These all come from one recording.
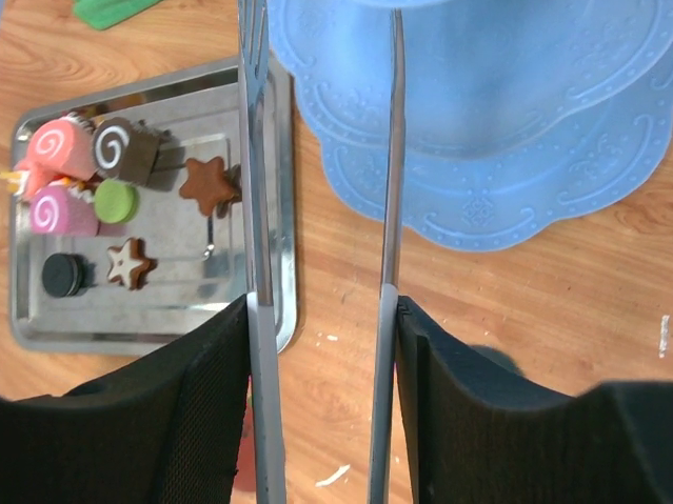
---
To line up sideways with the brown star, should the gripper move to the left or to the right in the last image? left
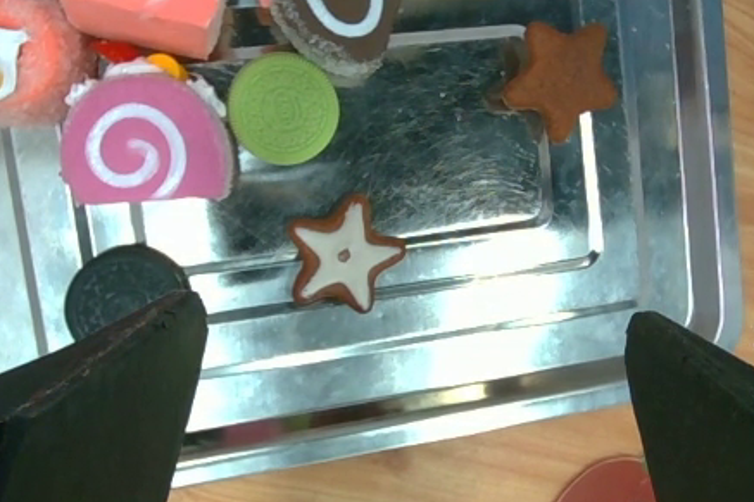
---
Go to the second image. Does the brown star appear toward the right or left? right
